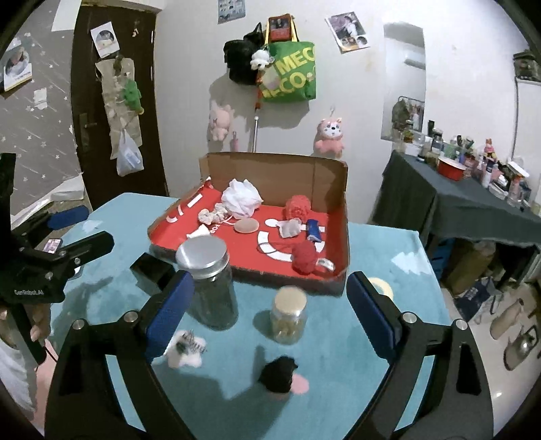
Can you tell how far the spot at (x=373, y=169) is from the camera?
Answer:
About 1.24 metres from the camera.
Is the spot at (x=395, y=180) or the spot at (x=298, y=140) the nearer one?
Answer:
It's the spot at (x=395, y=180).
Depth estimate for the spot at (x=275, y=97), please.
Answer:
It's roughly 1.05 metres from the lens.
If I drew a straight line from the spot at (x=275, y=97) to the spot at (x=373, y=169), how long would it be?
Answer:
Close to 0.77 metres.
